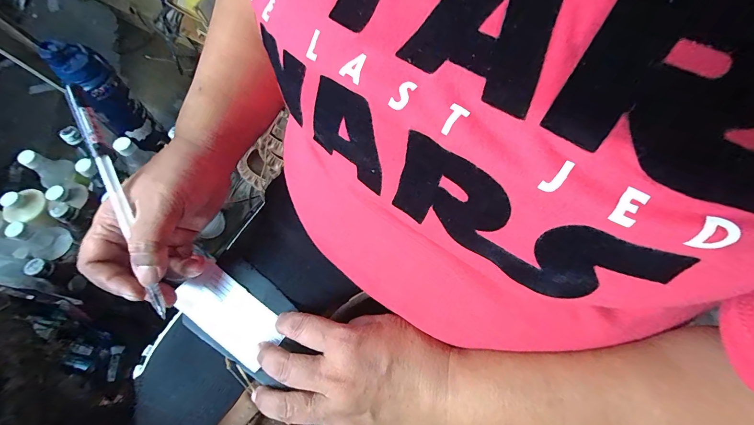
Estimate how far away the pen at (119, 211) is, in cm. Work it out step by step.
Opposite edges: (70, 84), (165, 315)
Real size across the view ≈ 17.3 cm
Size in the image = √((165 - 70)² + (315 - 84)²) = 250 px
Focal length ≈ 330 px
Distance from the camera = focal length · real size / size in the image = 330 · 17.3 / 250 = 22.8 cm
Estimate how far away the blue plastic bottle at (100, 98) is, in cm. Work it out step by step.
Opposite edges: (46, 40), (160, 149)
Real size across the view ≈ 33.2 cm
Size in the image = √((160 - 46)² + (149 - 40)²) = 158 px
Distance from the camera = focal length · real size / size in the image = 330 · 33.2 / 158 = 69.3 cm
